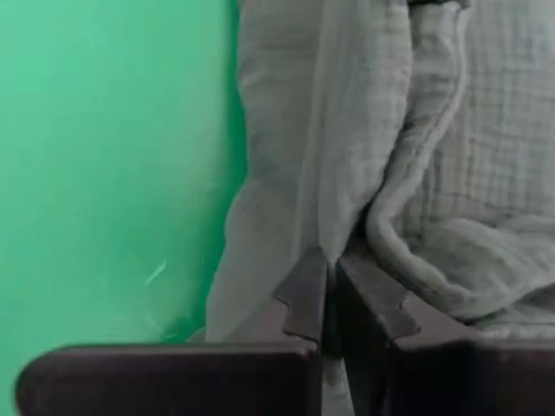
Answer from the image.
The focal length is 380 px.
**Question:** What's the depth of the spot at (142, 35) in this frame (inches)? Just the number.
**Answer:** 8.9

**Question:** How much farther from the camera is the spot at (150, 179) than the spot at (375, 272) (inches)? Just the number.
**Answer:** 5.5

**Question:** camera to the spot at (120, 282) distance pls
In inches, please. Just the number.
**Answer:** 8.6

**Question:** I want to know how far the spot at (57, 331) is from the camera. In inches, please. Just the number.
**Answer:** 8.2

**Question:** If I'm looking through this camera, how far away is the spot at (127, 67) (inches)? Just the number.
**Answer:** 8.8

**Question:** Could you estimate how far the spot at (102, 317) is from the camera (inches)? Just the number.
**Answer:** 8.5

